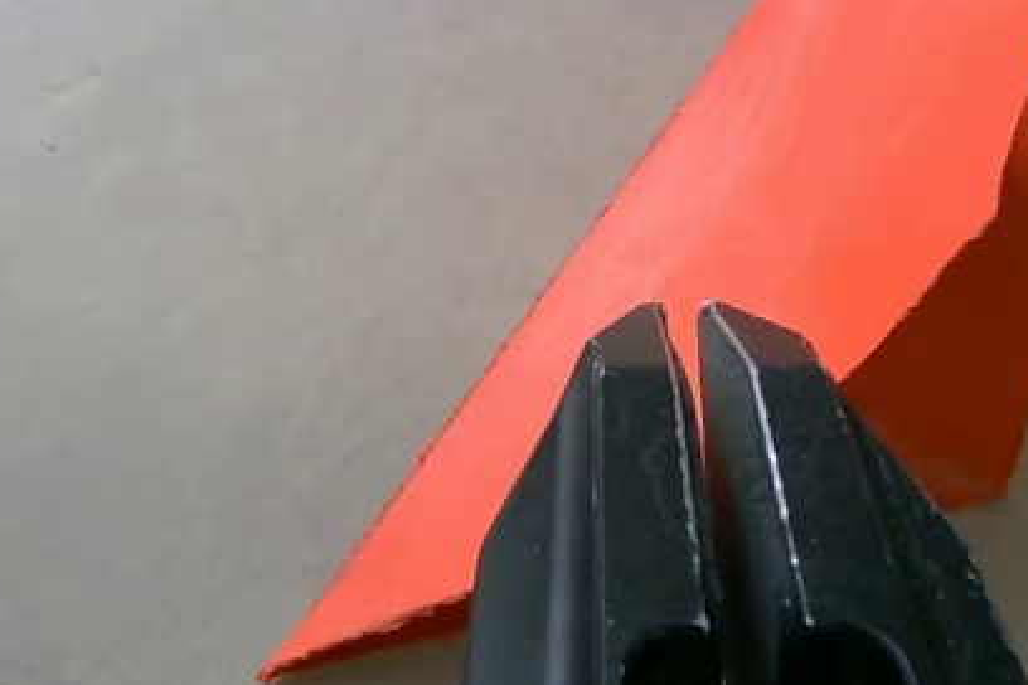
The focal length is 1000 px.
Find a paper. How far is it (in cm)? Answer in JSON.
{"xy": [797, 139], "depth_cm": 15.7}
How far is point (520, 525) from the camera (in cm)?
6.7
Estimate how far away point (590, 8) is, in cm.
18.9
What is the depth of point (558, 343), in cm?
14.8
